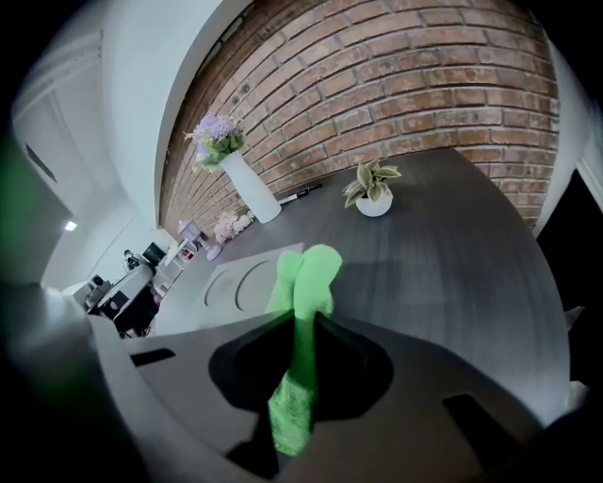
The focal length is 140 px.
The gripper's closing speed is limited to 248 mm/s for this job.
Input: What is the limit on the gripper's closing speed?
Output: 248 mm/s
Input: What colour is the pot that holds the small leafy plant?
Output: The pot is white.
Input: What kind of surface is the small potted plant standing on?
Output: A dark tabletop
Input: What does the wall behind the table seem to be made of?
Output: Brick
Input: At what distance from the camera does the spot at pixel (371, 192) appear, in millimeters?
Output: 183 millimetres
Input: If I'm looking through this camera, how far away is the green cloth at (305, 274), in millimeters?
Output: 111 millimetres
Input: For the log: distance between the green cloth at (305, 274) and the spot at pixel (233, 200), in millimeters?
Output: 936 millimetres
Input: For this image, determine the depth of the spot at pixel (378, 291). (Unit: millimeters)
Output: 147 millimetres
